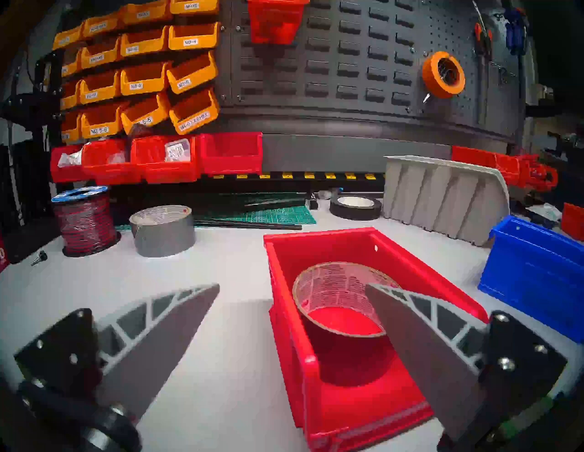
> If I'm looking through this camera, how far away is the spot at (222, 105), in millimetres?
~474 millimetres
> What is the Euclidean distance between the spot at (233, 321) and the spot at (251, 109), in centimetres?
~45.9 centimetres
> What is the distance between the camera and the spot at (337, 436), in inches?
~3.3 inches
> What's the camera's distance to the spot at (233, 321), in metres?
~0.196 metres
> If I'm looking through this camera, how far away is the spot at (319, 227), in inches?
~15.9 inches
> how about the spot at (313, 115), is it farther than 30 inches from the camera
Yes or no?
No
